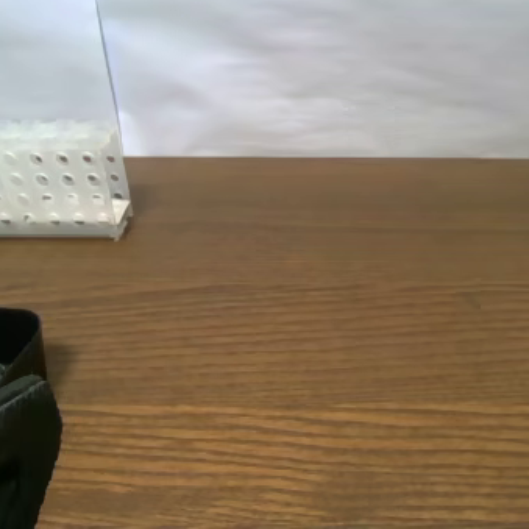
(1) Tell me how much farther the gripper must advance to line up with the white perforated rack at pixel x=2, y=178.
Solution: About 35 centimeters
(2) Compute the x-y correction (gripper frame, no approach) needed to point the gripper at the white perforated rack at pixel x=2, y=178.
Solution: 27 centimeters left, then 8 centimeters down
